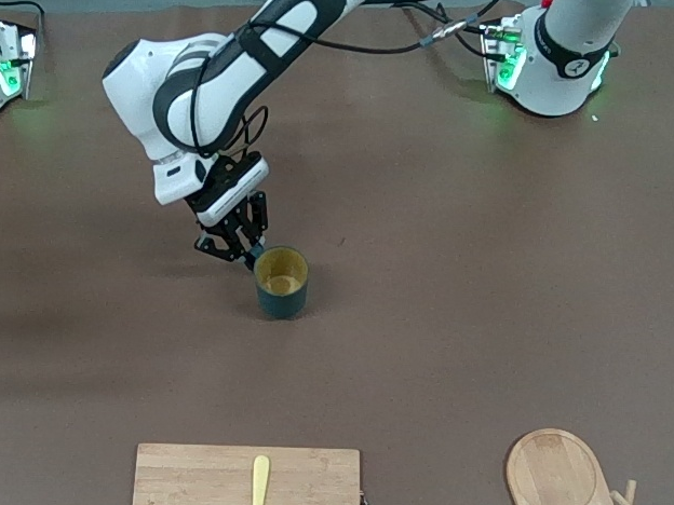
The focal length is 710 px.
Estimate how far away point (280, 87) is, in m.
1.298
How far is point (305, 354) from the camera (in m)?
1.125
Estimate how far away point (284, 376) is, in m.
1.113
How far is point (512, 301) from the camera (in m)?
1.151
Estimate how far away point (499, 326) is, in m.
1.136
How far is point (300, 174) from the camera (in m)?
1.238
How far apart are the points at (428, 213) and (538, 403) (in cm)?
36.3
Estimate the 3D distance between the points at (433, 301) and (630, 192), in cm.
40.8
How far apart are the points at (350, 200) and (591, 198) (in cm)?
41.1
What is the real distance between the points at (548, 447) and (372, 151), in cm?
57.7
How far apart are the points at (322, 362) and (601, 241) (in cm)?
51.9
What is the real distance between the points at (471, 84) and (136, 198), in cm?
64.7
